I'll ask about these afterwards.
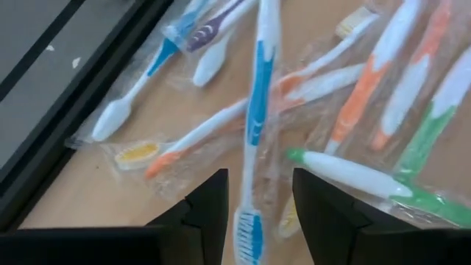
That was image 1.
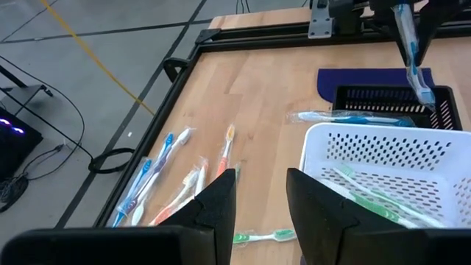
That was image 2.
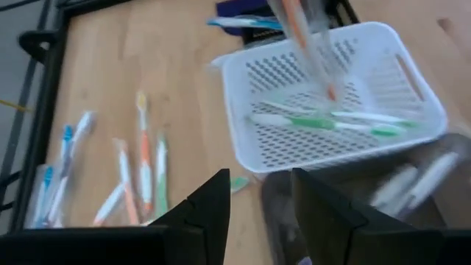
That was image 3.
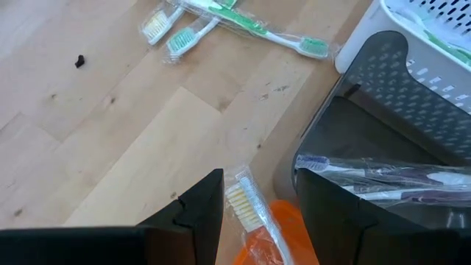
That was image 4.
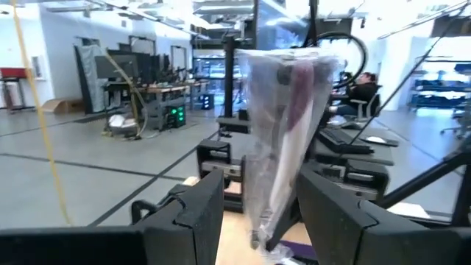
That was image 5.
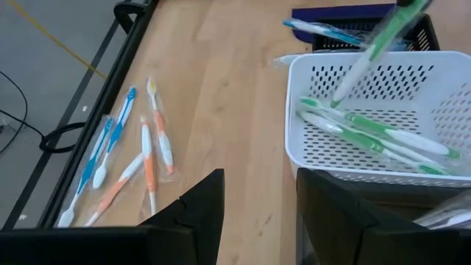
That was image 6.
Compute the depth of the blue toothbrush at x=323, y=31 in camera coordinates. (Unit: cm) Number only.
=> 34.0
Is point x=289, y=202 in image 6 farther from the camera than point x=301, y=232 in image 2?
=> yes
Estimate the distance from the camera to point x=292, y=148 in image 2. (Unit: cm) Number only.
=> 40.0
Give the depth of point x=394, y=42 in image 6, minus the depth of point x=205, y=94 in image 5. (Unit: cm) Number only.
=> -560.8
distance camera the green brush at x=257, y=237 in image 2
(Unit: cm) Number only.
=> 32.9
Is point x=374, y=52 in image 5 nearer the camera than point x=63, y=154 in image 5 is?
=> no
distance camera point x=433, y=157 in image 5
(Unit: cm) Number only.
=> 348.2
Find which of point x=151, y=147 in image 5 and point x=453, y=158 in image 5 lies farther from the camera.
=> point x=151, y=147 in image 5
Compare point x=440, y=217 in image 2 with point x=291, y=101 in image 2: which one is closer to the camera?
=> point x=440, y=217 in image 2
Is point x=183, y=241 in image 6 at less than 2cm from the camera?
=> no
